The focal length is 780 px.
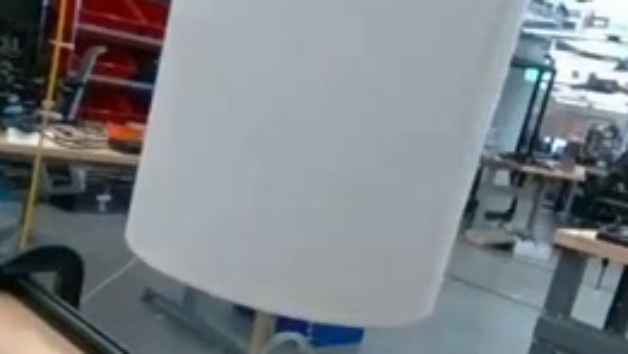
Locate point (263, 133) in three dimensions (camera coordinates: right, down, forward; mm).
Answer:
(-21, -17, 314)

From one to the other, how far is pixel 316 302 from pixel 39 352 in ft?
1.305

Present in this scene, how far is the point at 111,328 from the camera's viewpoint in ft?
10.281

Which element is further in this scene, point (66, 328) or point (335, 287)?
point (66, 328)

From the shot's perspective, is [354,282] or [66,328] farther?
[66,328]

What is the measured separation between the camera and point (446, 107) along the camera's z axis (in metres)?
0.320

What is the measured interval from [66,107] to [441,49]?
320.0cm

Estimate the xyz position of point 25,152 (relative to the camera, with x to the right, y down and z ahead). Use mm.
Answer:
(-902, -80, 2350)

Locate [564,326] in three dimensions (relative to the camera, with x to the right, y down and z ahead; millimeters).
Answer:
(734, 453, 2453)

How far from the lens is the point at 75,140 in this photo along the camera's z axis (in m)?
2.668

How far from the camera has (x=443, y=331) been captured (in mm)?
4196

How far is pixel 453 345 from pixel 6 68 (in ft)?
8.211

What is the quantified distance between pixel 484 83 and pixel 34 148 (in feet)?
7.362

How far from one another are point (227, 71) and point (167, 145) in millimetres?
48

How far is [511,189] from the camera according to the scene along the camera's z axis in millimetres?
5273

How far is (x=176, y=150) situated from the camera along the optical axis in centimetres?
33.9

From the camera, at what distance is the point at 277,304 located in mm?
321

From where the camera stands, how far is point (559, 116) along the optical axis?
17.394 feet

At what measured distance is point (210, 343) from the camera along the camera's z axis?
10.627 feet
